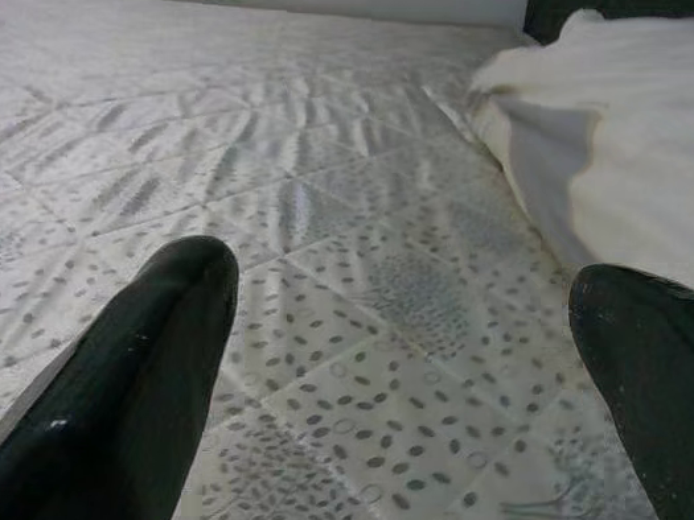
[request] Distance from camera: which is greater, point column 414, row 374 or point column 97, row 342?
1. point column 97, row 342 2. point column 414, row 374
[reply] 2
[request] Can you tell how far point column 662, row 239 is from the camera?
1. 0.26 m 2. 0.50 m 3. 0.97 m
[reply] 1
[request] Quick check: how far is point column 414, row 374 from point column 97, row 342?
1. 0.14 m 2. 0.25 m
[reply] 2
[request] What's the range from the camera to point column 562, row 114?
1. 0.77 m 2. 0.40 m
[reply] 2
[request] depth check: point column 85, row 135 beyond point column 25, row 511?
1. No 2. Yes
[reply] 2
